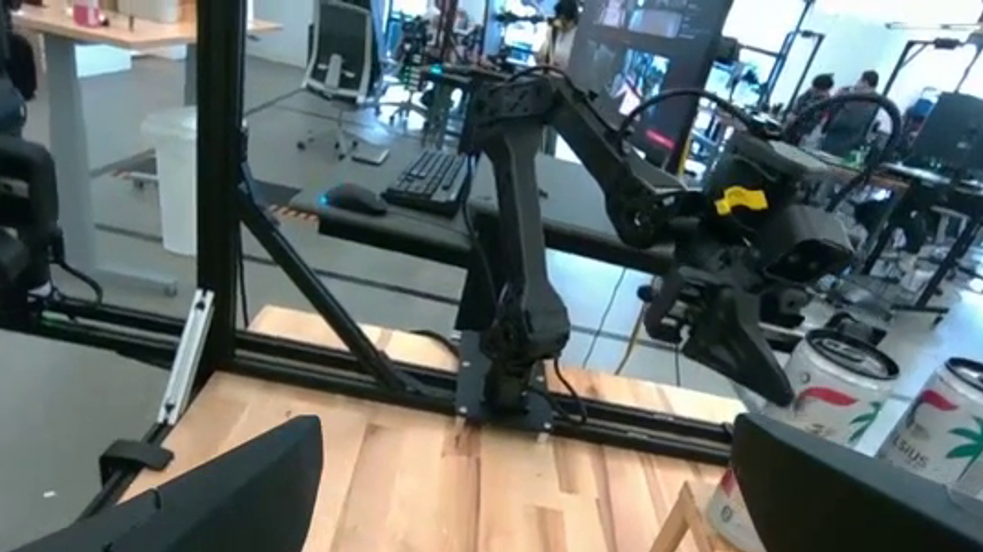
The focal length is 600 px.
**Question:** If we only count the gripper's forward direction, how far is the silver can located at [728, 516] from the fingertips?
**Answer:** 0.262 meters

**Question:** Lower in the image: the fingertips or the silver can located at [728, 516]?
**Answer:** the silver can located at [728, 516]

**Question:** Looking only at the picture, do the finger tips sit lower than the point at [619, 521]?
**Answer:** no

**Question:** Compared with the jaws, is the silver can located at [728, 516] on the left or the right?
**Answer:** right

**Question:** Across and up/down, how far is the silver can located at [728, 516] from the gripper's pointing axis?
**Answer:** right 0.172 meters, down 0.219 meters

